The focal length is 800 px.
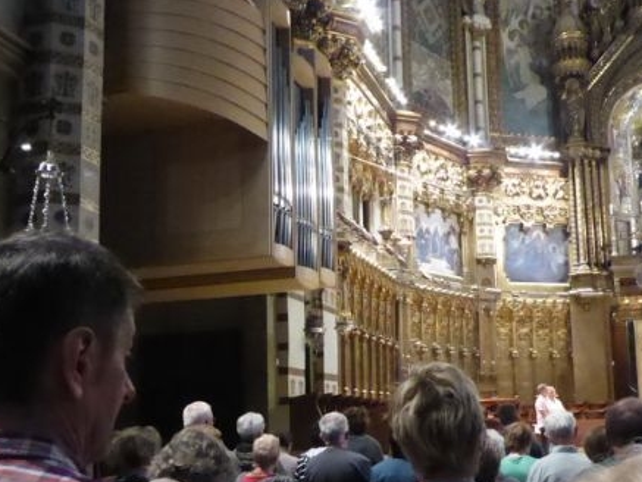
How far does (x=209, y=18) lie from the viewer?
8.41 metres

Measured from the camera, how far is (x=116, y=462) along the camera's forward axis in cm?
365

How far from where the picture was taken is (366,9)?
17.9 meters

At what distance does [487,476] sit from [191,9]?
6.11 meters

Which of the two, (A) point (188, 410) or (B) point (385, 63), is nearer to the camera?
(A) point (188, 410)

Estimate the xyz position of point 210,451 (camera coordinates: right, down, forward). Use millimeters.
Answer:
(-378, 725, 2738)

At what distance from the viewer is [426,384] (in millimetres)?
2327

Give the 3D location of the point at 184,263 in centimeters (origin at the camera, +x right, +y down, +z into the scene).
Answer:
(-150, 26, 904)

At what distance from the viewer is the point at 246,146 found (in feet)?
30.0

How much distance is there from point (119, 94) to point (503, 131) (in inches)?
664

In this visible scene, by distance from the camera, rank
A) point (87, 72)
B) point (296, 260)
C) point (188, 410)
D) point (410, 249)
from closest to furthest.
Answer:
point (188, 410)
point (87, 72)
point (296, 260)
point (410, 249)

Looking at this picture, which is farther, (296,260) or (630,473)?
(296,260)

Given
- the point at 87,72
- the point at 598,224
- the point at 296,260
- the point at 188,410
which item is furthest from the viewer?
the point at 598,224

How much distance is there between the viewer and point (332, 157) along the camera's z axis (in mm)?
13572

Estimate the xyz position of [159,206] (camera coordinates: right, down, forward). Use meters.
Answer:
(-1.82, -0.37, 9.34)

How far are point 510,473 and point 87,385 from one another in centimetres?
427

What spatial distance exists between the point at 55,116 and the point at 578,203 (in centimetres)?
1843

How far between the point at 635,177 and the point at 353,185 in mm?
11596

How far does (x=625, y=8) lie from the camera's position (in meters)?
24.1

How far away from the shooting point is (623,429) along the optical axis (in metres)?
3.47

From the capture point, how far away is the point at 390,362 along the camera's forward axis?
54.8 feet

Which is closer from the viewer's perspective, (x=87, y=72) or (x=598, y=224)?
(x=87, y=72)

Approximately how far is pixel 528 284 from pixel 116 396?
71.7 feet
